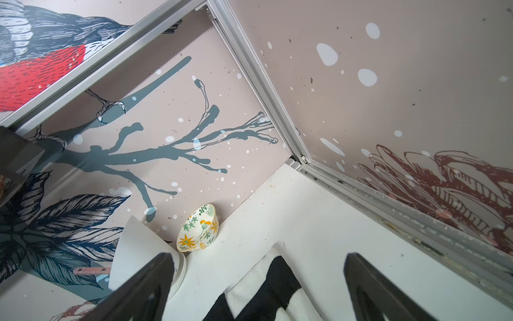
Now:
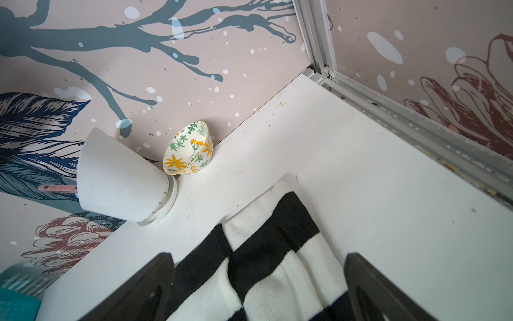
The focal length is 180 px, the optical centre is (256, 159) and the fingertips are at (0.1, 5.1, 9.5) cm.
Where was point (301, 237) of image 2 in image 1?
[287, 294]
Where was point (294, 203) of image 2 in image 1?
[281, 265]
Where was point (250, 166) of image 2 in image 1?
[248, 239]
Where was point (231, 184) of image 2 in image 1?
[233, 256]
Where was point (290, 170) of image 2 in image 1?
[279, 239]
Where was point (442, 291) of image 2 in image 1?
out of view
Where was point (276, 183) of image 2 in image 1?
[268, 251]
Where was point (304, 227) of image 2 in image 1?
[290, 285]
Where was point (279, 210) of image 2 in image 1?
[270, 273]
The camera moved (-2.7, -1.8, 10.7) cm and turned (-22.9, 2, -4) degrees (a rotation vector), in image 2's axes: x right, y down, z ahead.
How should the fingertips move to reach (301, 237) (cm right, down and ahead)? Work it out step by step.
In image 1: (287, 294)
Lens distortion: small, but non-square pixels can throw off triangulation
Depth ≈ 23.0 cm
Right of the camera ≈ 5.7 cm
Down from the camera ≈ 9.3 cm
From the fingertips = (right, down, depth) − fingertips = (5.7, 9.3, 23.0) − (0.1, 5.1, 9.5) = (5.6, 4.2, 13.5) cm
Would closing now pinch that exact spot? no
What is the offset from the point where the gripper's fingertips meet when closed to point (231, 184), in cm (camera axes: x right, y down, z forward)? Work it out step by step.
In image 1: (233, 256)
Lens distortion: small
Corrected for the turn = (233, 256) rotated by (22.9, -2, 4) degrees = (226, 175)
Parallax in y = 175 − 184 = -9 px, too small to triangulate
Depth ≈ 33.8 cm
Right of the camera ≈ -4.7 cm
Down from the camera ≈ 4.4 cm
From the fingertips = (right, down, depth) − fingertips = (-4.7, 4.4, 33.8) − (0.1, 5.1, 9.5) = (-4.8, -0.7, 24.3) cm
Would closing now pinch that exact spot? no
